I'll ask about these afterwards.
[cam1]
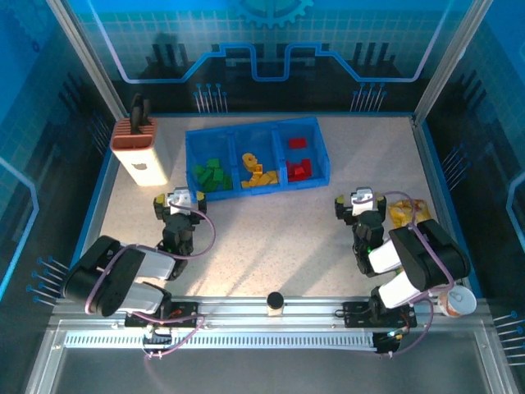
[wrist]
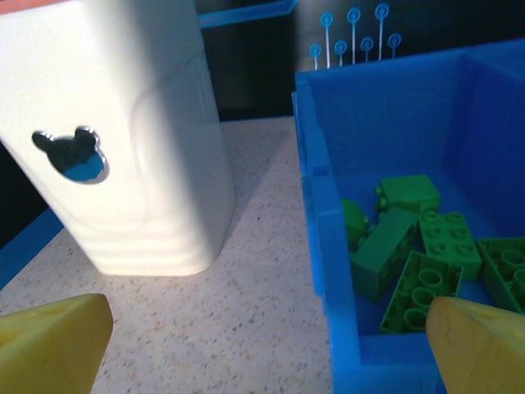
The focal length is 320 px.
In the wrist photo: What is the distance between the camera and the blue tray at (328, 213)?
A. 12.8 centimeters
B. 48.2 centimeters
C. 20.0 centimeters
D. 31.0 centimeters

A

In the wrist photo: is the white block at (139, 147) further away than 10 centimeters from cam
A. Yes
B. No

A

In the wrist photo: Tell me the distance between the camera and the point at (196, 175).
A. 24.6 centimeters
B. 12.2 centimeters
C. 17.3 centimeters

A

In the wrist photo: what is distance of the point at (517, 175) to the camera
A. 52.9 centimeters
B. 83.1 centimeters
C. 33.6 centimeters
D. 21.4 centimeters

D

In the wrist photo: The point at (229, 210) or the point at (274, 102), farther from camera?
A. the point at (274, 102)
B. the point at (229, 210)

A

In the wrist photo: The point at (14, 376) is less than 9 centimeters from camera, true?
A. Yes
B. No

A

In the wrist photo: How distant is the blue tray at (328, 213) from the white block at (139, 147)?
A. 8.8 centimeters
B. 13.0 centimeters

B

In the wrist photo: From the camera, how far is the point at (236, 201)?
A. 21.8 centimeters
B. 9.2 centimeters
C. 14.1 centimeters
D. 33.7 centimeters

D

